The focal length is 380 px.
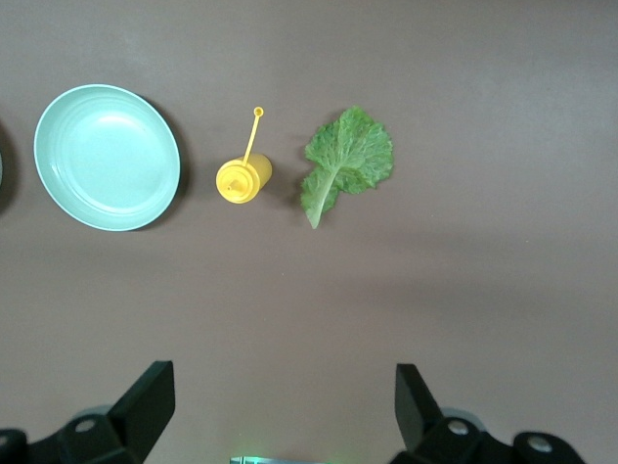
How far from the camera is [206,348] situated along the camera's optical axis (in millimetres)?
625

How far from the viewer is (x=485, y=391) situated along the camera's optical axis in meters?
0.644

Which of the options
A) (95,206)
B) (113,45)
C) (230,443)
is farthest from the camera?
(230,443)

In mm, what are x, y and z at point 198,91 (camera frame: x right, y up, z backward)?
(-153, 194, -523)

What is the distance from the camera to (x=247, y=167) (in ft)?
1.346

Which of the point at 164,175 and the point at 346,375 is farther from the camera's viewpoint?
the point at 346,375

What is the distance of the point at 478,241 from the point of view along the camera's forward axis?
1.891ft

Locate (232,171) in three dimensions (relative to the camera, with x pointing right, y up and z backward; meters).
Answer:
(-0.081, 0.063, -0.400)

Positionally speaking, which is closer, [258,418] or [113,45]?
[113,45]

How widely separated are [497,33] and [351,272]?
389 millimetres

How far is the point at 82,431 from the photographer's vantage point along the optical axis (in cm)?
10.3

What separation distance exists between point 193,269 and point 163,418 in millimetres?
468

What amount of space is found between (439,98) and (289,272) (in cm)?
33.4

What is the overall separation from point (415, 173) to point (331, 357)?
32.6cm

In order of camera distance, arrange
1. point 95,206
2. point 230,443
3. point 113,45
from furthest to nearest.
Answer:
point 230,443, point 95,206, point 113,45

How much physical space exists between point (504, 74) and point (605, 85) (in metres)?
0.145

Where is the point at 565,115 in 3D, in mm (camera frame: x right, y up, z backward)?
(364, 166, -529)

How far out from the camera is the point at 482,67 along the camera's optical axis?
51.4 centimetres

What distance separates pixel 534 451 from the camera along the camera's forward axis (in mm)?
92

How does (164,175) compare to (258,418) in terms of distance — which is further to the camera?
(258,418)

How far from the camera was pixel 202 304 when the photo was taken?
605mm

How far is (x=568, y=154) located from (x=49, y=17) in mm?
741

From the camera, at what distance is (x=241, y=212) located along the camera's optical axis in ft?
1.860
